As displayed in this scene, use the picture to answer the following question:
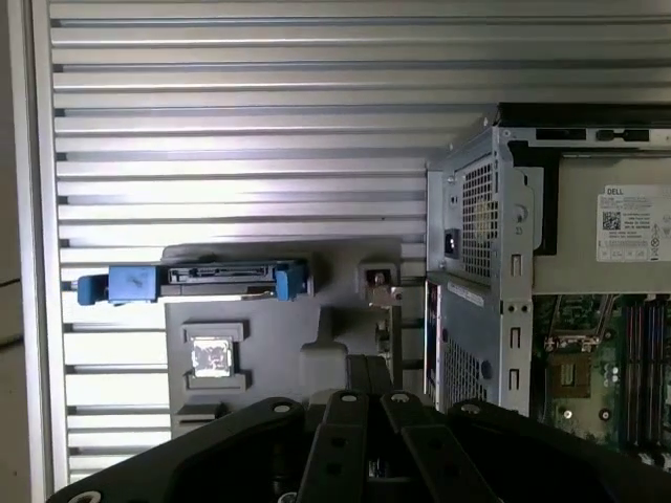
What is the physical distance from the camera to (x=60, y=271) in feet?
1.256

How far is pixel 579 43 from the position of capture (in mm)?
373

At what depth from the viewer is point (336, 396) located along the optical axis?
0.386 feet

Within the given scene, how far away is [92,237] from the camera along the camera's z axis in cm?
38.1

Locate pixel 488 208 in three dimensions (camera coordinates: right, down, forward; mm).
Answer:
(97, -31, 265)

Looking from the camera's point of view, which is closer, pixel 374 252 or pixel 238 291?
pixel 238 291

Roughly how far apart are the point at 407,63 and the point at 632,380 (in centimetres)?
35.5

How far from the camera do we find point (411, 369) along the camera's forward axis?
1.273 ft

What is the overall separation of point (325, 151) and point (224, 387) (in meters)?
0.232

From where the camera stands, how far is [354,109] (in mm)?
376

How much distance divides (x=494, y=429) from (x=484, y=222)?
192mm

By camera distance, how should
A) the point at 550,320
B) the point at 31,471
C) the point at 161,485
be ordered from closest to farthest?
the point at 161,485 → the point at 550,320 → the point at 31,471

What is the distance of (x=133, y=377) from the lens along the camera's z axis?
387 mm

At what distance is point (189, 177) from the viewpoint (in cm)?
37.8

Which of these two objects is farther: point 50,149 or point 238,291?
point 50,149

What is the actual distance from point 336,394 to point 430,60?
0.346 meters

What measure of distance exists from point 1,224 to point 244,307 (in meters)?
0.256

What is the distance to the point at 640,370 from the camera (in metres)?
0.373

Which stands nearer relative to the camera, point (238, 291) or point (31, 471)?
point (238, 291)

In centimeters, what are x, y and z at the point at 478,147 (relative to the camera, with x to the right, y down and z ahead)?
(9.0, -6.9, 26.1)

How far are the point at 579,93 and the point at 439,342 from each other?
26.2 centimetres

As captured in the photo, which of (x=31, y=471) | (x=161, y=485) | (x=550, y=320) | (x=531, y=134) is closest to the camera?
(x=161, y=485)

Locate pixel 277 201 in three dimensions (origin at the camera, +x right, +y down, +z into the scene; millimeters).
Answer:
(-54, -50, 379)
